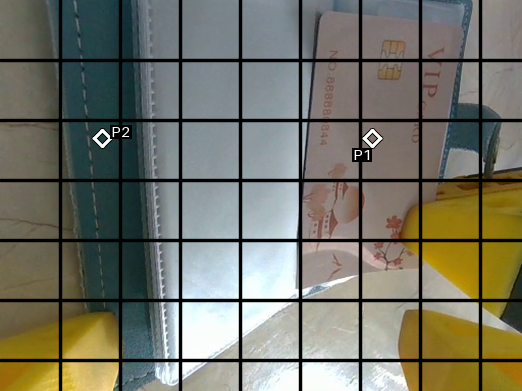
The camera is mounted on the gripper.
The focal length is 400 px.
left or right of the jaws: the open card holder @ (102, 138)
Easy: left.
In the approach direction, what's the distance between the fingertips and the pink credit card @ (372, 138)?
Something like 4.7 centimeters.
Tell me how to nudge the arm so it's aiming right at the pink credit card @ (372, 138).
3.5 centimeters to the right and 3.0 centimeters up in the gripper's own frame.
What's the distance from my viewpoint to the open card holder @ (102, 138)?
Its depth is about 7.7 centimeters.
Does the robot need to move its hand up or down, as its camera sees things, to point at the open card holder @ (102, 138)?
Up, in the camera frame.
